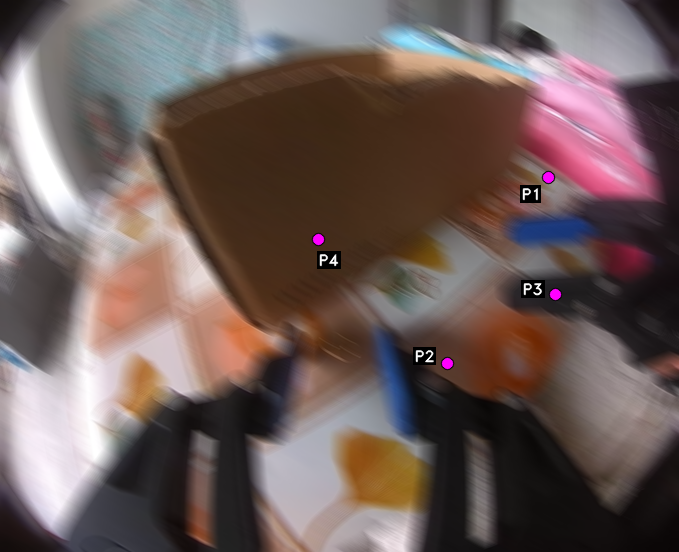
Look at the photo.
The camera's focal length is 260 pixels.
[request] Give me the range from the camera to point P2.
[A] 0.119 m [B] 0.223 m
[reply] A
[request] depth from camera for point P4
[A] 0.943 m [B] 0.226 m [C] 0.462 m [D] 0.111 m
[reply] D
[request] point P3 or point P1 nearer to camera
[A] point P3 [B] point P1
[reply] A
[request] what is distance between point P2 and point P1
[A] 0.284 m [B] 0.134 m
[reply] A
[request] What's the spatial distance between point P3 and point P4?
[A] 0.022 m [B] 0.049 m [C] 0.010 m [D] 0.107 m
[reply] D
